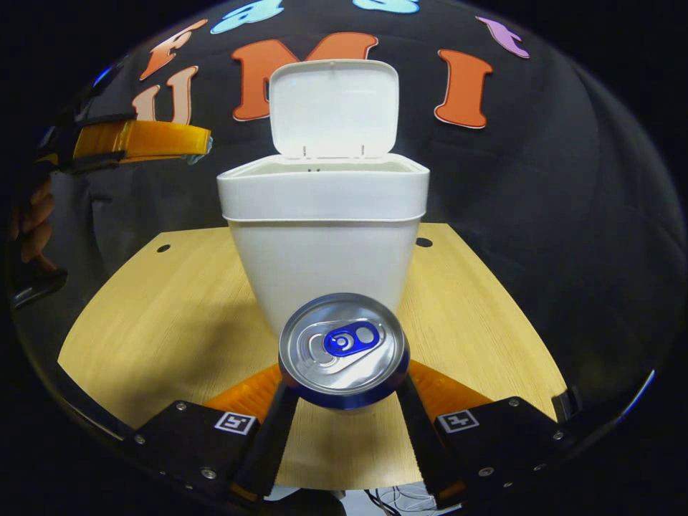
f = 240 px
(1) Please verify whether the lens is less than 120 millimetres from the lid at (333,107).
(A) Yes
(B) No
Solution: (B) No
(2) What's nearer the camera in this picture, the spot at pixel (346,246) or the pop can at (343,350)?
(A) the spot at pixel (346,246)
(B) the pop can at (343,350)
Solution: (B) the pop can at (343,350)
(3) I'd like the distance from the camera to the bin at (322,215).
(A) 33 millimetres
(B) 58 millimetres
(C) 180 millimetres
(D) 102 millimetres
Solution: (C) 180 millimetres
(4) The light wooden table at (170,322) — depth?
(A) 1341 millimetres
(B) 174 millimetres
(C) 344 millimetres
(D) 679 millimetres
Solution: (C) 344 millimetres
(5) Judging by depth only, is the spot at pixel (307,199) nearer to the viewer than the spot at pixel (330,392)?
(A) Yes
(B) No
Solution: (B) No
